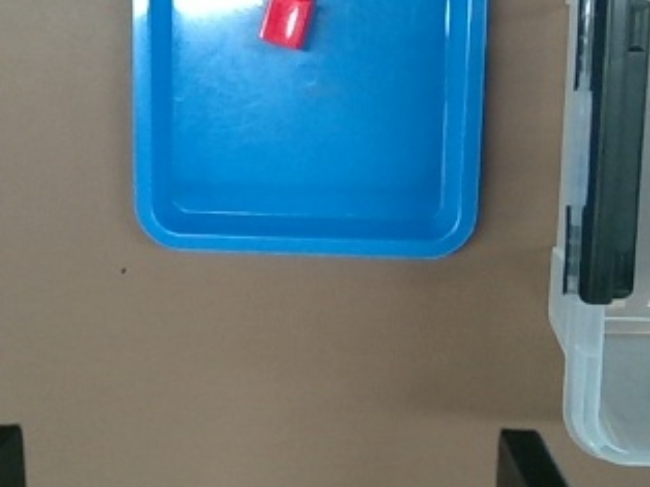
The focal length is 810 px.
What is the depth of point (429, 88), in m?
0.627
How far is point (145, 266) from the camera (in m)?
0.660
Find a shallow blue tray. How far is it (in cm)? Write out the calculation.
Location: (334, 144)
Edge pixels: (133, 31), (485, 31)
Span in the image = 485 - 133 = 352 px
Physical span ~ 26.6 cm
Distance = focal length * physical span / span in the image = 810 * 26.6 / 352 = 61.2 cm
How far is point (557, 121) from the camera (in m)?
0.627
